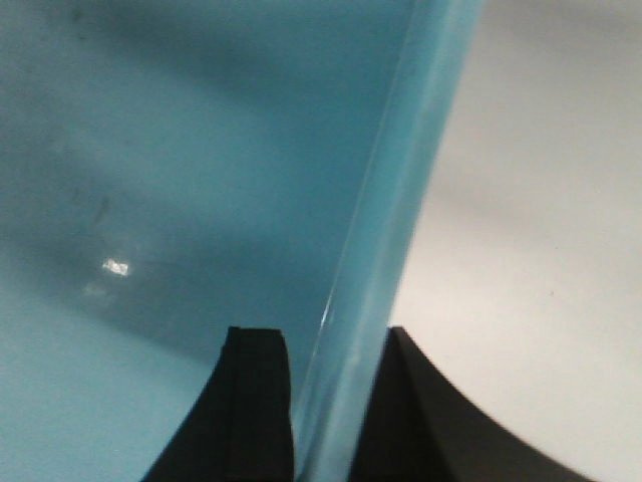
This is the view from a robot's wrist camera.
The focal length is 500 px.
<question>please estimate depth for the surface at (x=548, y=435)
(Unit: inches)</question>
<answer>about 9.1 inches</answer>
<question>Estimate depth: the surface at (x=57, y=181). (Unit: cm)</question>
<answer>about 19.4 centimetres</answer>
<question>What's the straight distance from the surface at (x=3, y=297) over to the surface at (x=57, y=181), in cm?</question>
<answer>about 4.9 centimetres</answer>
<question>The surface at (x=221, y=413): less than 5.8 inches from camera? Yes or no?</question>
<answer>yes</answer>
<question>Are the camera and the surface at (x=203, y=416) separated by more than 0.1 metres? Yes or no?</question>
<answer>no</answer>
